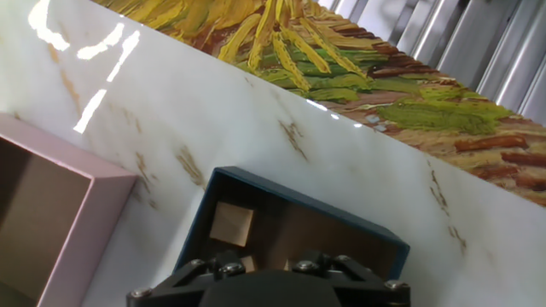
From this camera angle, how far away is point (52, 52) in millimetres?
360

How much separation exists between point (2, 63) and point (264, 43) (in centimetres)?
24.9

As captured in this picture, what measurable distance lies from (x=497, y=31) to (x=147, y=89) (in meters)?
0.314

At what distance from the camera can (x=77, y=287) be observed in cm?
32.7

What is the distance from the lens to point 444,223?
33.1 centimetres

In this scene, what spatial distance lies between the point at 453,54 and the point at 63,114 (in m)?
0.356

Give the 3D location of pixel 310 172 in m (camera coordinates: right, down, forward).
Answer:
(0.031, 0.020, 0.341)

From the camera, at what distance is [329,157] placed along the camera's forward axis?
340 mm

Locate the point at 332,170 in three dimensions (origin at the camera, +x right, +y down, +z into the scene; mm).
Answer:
(50, 18, 339)

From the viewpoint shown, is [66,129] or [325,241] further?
[66,129]

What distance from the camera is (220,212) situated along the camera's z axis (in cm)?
31.4

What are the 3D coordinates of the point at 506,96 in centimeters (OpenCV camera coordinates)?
(19.8, -4.6, 33.3)

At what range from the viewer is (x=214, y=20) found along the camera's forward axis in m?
0.351

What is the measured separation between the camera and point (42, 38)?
0.361 m

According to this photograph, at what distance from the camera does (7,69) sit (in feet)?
1.191

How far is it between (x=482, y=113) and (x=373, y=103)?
92 millimetres

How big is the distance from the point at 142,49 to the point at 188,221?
0.162 meters

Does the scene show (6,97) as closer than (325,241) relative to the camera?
No

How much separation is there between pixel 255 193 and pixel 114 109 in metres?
0.151

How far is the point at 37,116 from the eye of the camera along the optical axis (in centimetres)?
36.0

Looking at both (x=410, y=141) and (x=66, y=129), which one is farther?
(x=66, y=129)
